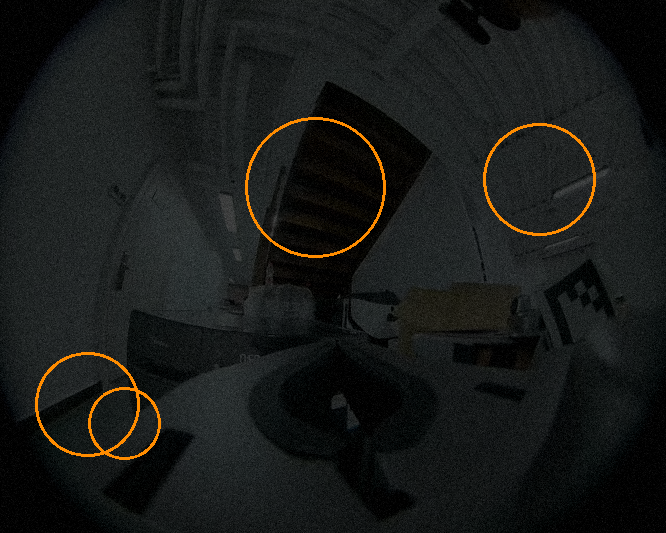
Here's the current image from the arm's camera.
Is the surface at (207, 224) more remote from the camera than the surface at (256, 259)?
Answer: yes
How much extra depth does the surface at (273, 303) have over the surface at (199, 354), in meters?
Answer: 0.90
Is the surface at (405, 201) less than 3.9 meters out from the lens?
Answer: yes
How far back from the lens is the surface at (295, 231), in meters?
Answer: 1.78
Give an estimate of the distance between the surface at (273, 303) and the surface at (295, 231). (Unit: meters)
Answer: 0.94
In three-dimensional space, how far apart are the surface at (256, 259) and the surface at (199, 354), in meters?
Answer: 1.84
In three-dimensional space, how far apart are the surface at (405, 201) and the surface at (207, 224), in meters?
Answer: 3.34
